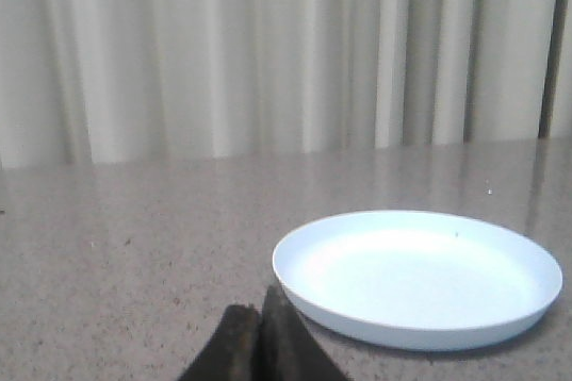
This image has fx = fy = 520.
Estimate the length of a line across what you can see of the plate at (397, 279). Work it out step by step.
True size ≈ 17.1 cm
Edges: (276, 275), (561, 285)
Apparent size = √((561 - 276)² + (285 - 275)²) = 285 px
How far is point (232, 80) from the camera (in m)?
0.730
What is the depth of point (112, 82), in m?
0.717
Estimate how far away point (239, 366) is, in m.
0.090
